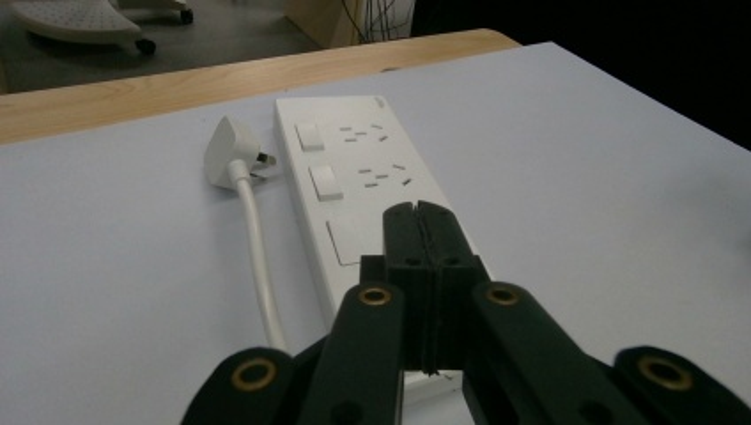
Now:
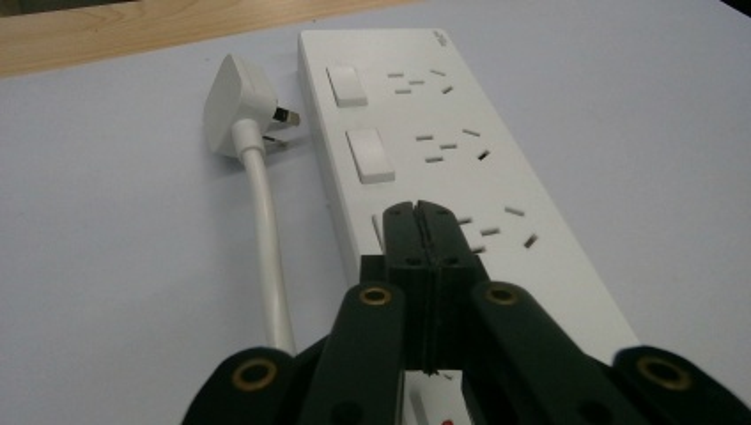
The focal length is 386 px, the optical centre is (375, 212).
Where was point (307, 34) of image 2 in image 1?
[281, 100]
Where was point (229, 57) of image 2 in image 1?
[225, 117]
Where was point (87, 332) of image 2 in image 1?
[125, 306]
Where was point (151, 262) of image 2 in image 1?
[168, 261]
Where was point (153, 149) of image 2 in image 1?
[165, 184]
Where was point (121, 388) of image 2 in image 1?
[151, 341]
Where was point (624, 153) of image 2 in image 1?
[520, 181]
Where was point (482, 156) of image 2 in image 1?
[406, 182]
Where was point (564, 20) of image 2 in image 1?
[481, 86]
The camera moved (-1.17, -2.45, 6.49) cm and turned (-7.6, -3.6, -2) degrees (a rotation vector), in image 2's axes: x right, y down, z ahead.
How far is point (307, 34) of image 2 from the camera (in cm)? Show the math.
Match in image 1: (281, 100)
Lens distortion: small
Without the rotation = (281, 100) rotated by (7.6, 3.6, 2) degrees = (307, 41)
Parallax in y = 41 - 34 = 7 px, too small to triangulate
Estimated depth: about 20.1 cm
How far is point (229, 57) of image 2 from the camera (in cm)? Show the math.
Match in image 1: (225, 117)
Lens distortion: small
Without the rotation = (225, 117) rotated by (7.6, 3.6, 2) degrees = (251, 58)
Parallax in x = 251 - 229 = 22 px
Pixels from centre = 251 - 375 = -124 px
Depth = (focal length * move right - pixels from centre * move ahead) / parallax = (386 * (-1.17) - (-124) * 6.49) / 22 = (-451.62 - (-804.76)) / 22 = 353.14 / 22 = 16.1 cm
